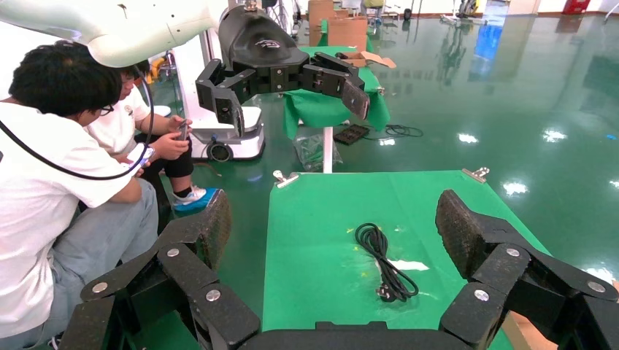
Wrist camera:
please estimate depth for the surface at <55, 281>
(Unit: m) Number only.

0.829

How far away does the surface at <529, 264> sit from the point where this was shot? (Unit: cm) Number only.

9.7

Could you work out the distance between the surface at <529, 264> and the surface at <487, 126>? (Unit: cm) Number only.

244.1

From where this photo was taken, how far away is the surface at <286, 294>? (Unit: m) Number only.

0.581

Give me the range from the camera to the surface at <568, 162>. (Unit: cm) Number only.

184.7

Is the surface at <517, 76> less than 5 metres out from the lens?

yes

